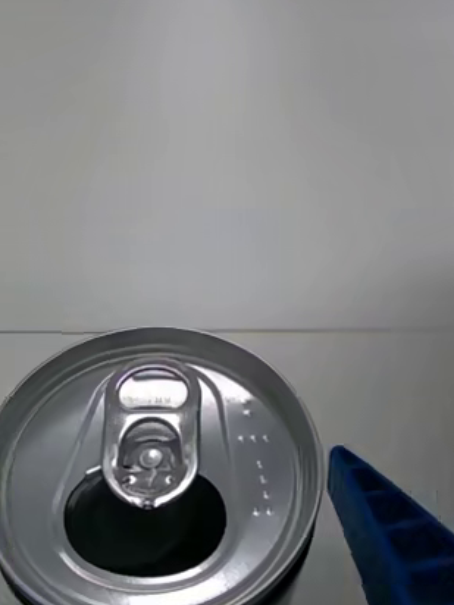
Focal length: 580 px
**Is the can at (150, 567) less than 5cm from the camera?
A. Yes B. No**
B

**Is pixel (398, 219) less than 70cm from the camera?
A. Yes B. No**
A

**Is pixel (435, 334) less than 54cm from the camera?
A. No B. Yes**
B

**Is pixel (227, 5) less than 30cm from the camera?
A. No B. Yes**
A

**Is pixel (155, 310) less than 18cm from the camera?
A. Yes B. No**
B

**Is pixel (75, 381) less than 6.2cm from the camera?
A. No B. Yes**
A

